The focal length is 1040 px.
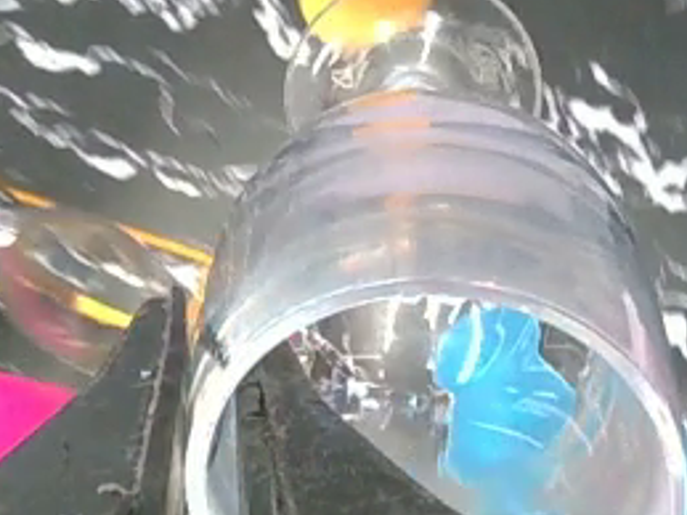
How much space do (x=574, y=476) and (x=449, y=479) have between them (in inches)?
0.64

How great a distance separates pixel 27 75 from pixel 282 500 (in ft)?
1.909

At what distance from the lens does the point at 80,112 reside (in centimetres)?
60.7

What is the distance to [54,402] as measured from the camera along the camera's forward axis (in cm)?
34.4

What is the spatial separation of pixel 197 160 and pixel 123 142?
47 millimetres

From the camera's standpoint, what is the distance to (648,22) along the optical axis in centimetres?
58.7

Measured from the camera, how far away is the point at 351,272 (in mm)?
126

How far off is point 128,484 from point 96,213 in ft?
1.713

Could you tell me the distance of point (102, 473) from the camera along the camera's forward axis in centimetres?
8.6

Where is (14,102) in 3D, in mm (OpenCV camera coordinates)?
(-200, -94, 613)

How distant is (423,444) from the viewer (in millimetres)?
147

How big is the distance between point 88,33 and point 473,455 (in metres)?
0.530

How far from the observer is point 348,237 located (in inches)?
5.20

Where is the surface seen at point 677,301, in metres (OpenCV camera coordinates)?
(0.167, 0.021, 0.546)

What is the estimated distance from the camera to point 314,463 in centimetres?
9.0

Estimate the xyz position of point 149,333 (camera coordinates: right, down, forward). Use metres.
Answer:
(-0.025, 0.010, 0.130)

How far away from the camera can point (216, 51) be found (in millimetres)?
608
